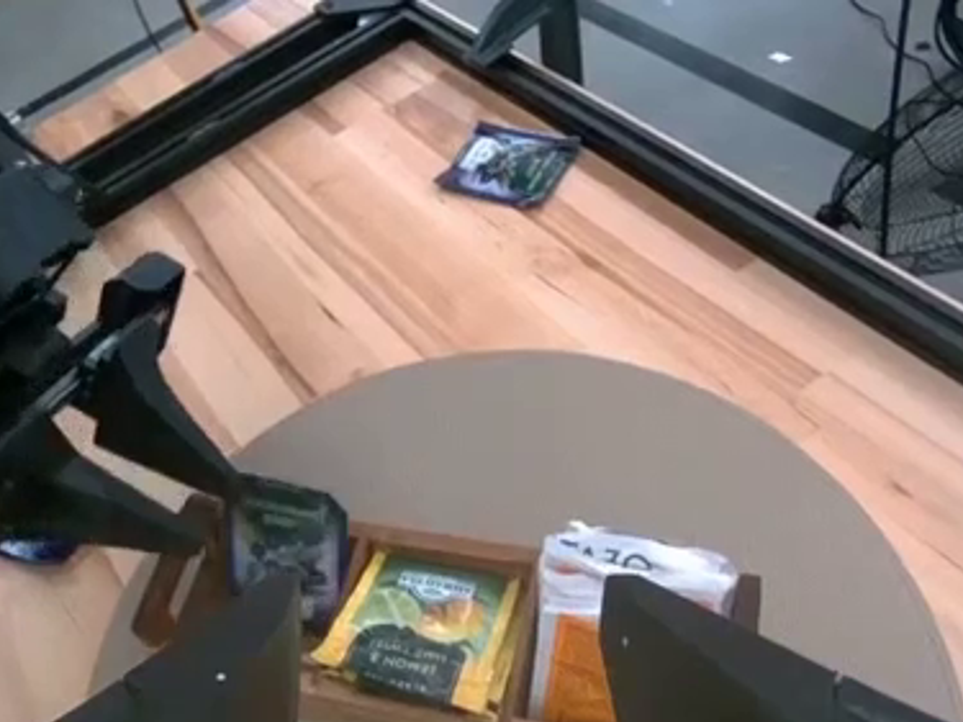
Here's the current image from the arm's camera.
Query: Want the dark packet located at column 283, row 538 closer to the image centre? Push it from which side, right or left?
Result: Left.
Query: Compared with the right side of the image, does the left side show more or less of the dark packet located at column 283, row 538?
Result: More.
